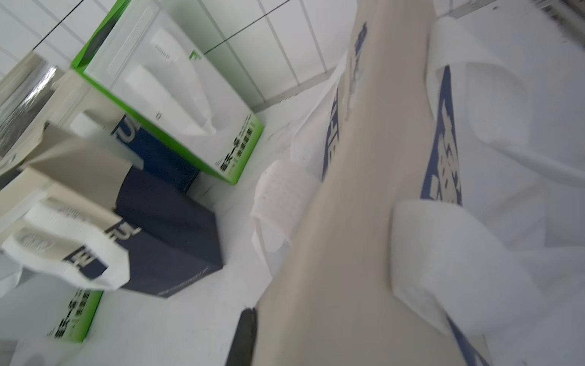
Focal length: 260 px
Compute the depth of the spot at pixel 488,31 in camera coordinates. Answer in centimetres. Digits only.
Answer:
39.5
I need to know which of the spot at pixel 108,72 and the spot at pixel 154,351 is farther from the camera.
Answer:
spot at pixel 154,351
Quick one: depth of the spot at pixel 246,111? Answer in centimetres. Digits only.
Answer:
43.0
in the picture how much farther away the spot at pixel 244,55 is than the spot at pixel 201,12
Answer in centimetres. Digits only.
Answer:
7.0
